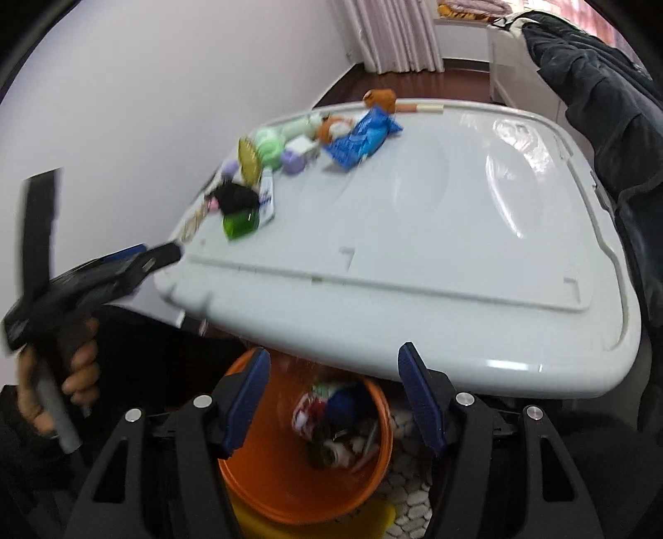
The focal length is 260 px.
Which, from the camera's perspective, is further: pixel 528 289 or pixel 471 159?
pixel 471 159

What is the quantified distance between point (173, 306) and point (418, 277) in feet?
0.979

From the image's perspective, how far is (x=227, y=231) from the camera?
0.967 feet

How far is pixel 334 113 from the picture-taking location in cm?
38.7

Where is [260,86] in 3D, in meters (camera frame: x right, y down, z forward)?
(-0.274, -0.758, 0.707)

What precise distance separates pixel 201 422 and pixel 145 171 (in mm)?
685

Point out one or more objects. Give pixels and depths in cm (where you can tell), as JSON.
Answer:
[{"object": "orange bucket", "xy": [257, 498]}, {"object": "clear green box", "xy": [240, 224]}, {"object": "orange toy", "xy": [379, 97], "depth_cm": 30.7}, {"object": "blue wrapper", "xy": [360, 138], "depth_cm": 28.5}]

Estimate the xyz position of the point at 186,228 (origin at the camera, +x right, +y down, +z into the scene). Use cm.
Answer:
(-23.5, -9.2, 35.1)

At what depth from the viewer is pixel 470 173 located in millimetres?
230

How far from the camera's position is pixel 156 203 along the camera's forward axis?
0.522m

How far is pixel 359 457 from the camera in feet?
1.290

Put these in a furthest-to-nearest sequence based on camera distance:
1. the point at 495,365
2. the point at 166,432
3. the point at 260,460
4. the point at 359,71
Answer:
1. the point at 359,71
2. the point at 260,460
3. the point at 495,365
4. the point at 166,432

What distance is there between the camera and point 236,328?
9.14 inches

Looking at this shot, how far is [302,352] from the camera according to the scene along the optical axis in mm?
202

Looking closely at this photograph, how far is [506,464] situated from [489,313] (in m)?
0.134

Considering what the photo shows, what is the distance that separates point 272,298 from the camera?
231 mm

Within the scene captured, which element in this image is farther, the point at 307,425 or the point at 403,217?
the point at 307,425

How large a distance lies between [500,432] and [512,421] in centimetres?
1.0
